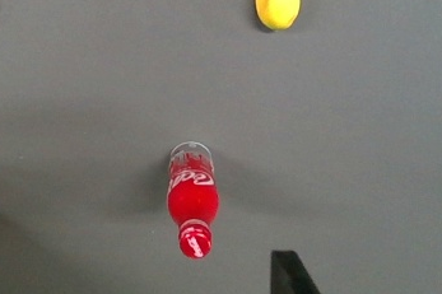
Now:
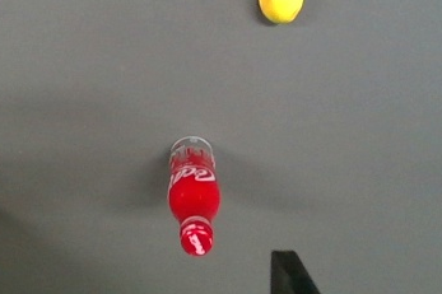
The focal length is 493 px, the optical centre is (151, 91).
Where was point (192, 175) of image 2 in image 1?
[191, 179]
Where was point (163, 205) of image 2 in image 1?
[163, 209]
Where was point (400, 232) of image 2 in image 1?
[398, 236]
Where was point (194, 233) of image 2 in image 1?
[192, 236]
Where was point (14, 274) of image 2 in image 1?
[15, 279]
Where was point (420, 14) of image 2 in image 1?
[415, 20]
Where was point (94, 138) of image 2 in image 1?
[95, 143]
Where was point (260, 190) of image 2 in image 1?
[259, 195]
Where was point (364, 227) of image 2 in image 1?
[363, 231]
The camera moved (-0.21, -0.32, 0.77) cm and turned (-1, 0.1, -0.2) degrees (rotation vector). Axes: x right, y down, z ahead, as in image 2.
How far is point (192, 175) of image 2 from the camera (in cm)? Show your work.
In image 1: (191, 179)
Lens distortion: small
Without the rotation = (191, 179) rotated by (1, -0.1, 0.2) degrees = (190, 170)
Shift in y = 170 - 175 = -5 px, too small to triangulate
Depth ~ 48.4 cm
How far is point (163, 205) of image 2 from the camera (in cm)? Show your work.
In image 1: (163, 209)
Lens distortion: small
Without the rotation = (163, 209) rotated by (1, -0.1, 0.2) degrees = (162, 200)
Shift in y = 200 - 205 = -5 px, too small to triangulate
Depth ~ 61.0 cm
